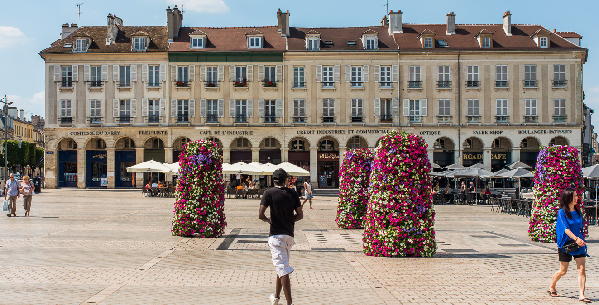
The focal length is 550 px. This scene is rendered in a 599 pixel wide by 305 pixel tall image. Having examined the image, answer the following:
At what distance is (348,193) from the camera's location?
17638 mm

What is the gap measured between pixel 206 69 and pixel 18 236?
33.8m

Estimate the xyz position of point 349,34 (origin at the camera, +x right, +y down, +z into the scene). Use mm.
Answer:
(4400, -10464, 48889)

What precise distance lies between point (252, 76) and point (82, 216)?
90.5 feet

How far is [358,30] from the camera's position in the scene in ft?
162

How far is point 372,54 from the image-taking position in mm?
46412

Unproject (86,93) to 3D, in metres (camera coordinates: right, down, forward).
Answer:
(-18.04, -4.96, 46.50)

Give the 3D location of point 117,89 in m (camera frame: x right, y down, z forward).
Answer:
(-15.39, -5.33, 46.42)

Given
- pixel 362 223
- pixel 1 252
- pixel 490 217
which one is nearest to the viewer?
pixel 1 252

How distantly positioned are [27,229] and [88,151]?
110 feet

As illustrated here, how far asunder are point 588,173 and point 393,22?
88.7ft

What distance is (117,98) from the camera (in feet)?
152

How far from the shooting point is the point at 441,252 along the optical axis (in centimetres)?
1262

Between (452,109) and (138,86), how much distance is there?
26425 mm

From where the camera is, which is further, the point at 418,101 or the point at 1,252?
the point at 418,101

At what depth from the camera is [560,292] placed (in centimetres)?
814

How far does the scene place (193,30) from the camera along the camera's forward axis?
49132 mm

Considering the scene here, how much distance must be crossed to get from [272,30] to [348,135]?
11.9 m

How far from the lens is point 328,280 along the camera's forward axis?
896 centimetres

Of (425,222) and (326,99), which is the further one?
(326,99)

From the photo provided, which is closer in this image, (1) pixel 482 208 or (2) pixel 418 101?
(1) pixel 482 208

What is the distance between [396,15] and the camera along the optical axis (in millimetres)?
48185

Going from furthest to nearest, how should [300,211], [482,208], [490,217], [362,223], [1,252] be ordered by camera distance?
1. [482,208]
2. [490,217]
3. [362,223]
4. [1,252]
5. [300,211]
